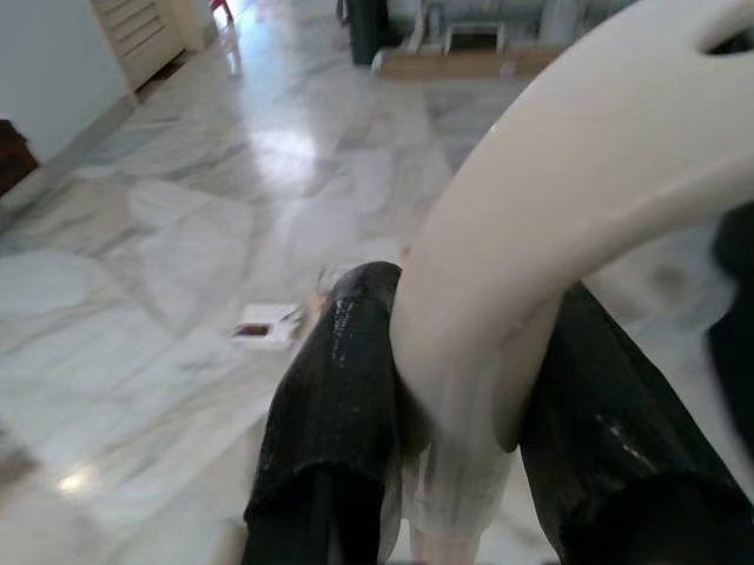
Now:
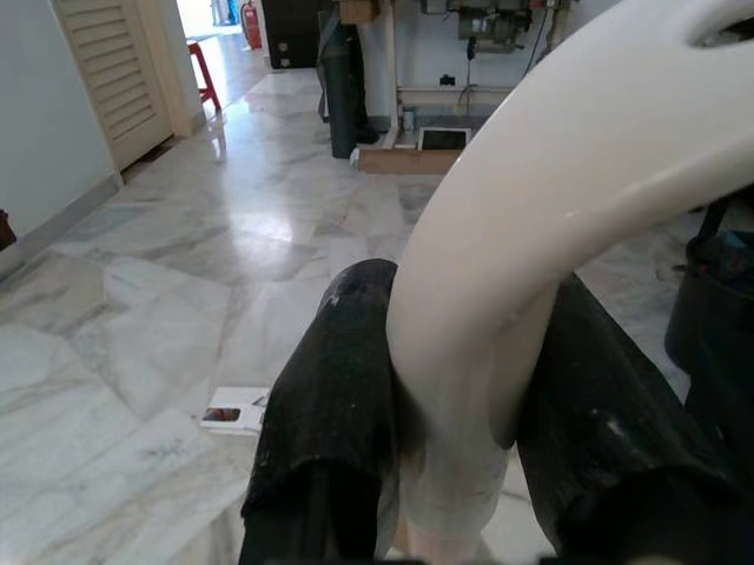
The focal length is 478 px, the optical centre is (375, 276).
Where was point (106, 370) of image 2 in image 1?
[139, 290]
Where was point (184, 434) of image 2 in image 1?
[217, 350]
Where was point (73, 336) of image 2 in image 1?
[105, 258]
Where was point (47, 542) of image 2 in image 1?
[102, 445]
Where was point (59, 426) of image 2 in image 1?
[101, 343]
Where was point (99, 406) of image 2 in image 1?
[136, 325]
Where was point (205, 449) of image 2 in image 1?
[239, 362]
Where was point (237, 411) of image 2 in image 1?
[266, 327]
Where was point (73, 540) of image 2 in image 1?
[125, 444]
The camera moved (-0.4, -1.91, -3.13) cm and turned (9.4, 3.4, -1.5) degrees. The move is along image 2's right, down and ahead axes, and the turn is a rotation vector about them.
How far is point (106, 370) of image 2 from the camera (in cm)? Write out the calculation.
In image 1: (139, 290)
Lens distortion: small
With the camera's turn undone = (139, 290) rotated by (-9.4, -3.4, 1.5) degrees = (97, 364)
Disparity in x = 97 − 106 = -9 px, too small to triangulate
Estimated depth ≈ 121.0 cm
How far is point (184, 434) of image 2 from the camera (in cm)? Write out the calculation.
In image 1: (217, 350)
Lens distortion: small
With the camera's turn undone = (217, 350) rotated by (-9.4, -3.4, 1.5) degrees = (175, 431)
Disparity in x = 175 − 184 = -9 px, too small to triangulate
Estimated depth ≈ 103.6 cm
